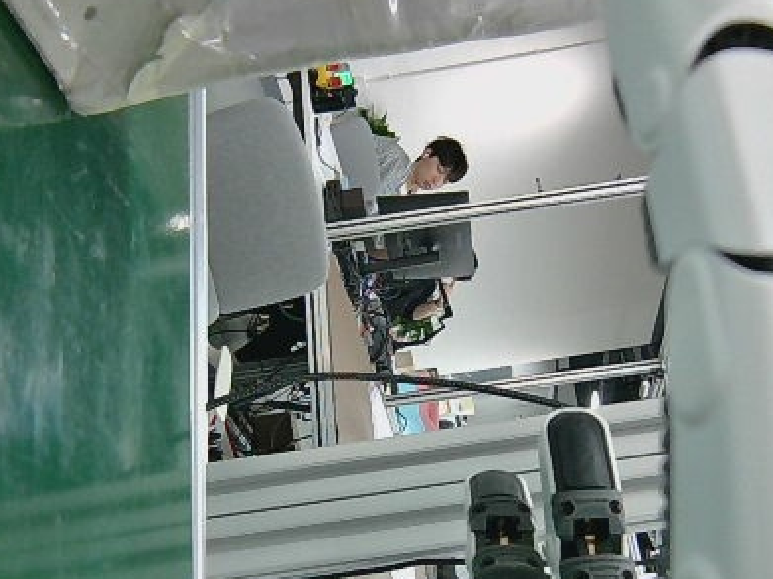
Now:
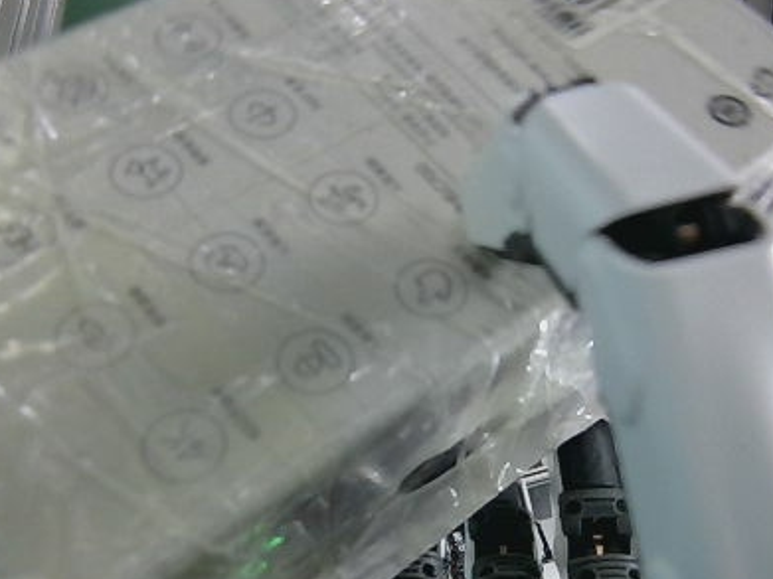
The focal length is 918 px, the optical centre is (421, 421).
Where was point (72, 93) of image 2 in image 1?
out of view
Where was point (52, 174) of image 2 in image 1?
out of view
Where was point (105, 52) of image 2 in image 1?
out of view
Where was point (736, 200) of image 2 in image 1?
moved
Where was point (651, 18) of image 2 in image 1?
out of view
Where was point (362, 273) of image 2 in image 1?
out of view
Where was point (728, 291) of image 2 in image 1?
moved
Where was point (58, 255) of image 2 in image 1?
out of view
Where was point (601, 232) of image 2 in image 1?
moved
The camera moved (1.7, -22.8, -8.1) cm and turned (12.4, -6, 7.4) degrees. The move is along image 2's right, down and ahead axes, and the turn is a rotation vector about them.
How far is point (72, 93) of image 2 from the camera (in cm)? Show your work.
Same point in image 1: out of view, so can't triangulate
Estimated depth ≈ 13.3 cm
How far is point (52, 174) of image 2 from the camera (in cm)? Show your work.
Same point in image 1: out of view, so can't triangulate
Estimated depth ≈ 12.5 cm
